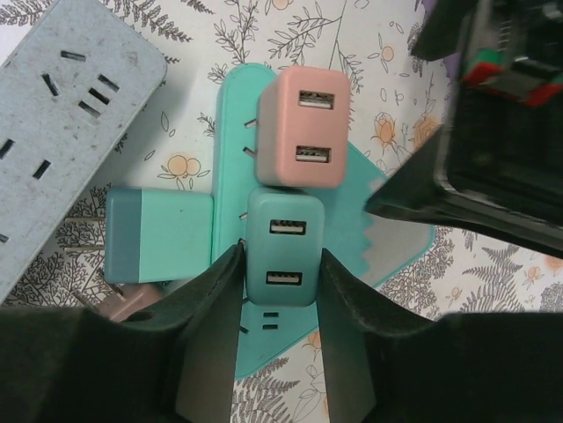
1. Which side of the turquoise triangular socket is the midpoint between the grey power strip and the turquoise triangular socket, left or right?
Left
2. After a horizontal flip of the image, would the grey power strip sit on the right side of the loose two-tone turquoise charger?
Yes
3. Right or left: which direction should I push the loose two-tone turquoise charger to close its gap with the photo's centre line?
Right
